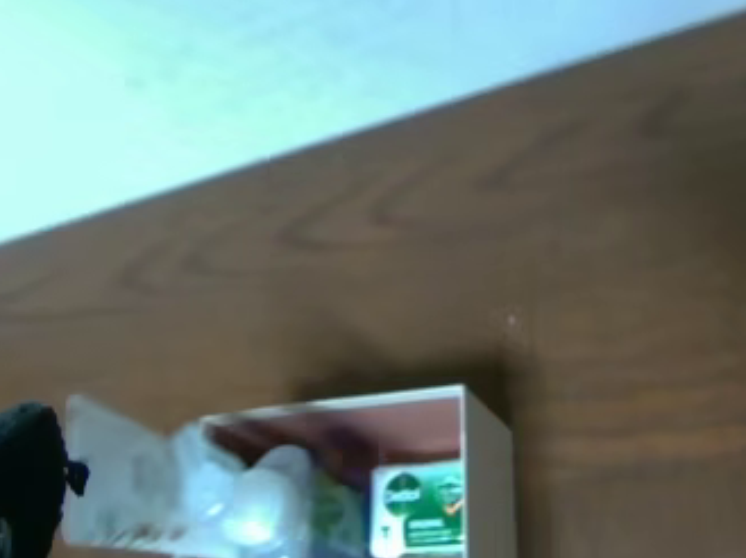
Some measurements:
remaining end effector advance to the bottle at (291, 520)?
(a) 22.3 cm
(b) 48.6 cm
(a)

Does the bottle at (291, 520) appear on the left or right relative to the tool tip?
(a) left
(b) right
(a)

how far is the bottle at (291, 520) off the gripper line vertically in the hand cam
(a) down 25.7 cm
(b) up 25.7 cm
(a)

